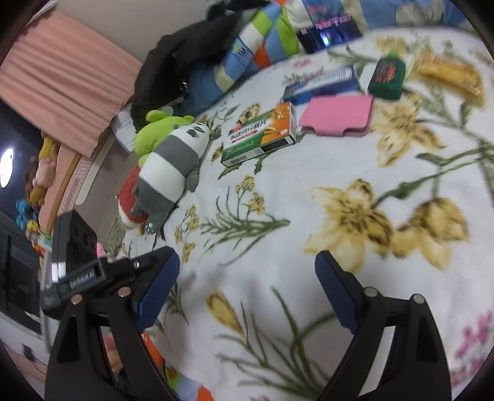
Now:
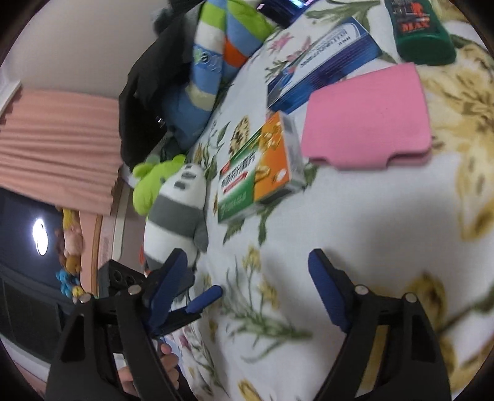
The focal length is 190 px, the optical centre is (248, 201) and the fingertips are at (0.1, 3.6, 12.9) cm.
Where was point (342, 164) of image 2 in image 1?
[320, 131]
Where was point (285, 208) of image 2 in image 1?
[278, 153]
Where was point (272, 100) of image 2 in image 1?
[286, 95]
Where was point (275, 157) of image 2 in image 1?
[282, 123]
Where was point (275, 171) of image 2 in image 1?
[280, 130]
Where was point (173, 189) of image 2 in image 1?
[185, 134]
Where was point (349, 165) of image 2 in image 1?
[324, 132]
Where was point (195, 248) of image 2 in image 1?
[184, 186]
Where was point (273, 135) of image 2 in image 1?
[282, 113]
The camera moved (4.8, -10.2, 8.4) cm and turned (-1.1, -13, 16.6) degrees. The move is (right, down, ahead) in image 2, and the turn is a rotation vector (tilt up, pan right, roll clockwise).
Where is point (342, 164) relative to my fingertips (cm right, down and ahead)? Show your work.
In image 1: (320, 131)
Lens distortion: too large to triangulate
Estimated depth ≈ 11.4 cm
Right of the camera ≈ 6.3 cm
Down from the camera ≈ -2.5 cm
Offset = (right, down, depth) - fingertips = (6.3, -2.5, 11.4) - (0.1, 3.6, 12.9) = (6.2, -6.1, -1.5) cm
Would the fingertips close on that exact spot? no
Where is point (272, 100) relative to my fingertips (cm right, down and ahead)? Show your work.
In image 1: (286, 95)
Lens distortion: too large to triangulate
Estimated depth ≈ 18.5 cm
Right of the camera ≈ 2.6 cm
Down from the camera ≈ -11.1 cm
Offset = (right, down, depth) - fingertips = (2.6, -11.1, 18.5) - (0.1, 3.6, 12.9) = (2.5, -14.7, 5.6) cm
Would the fingertips close on that exact spot? no
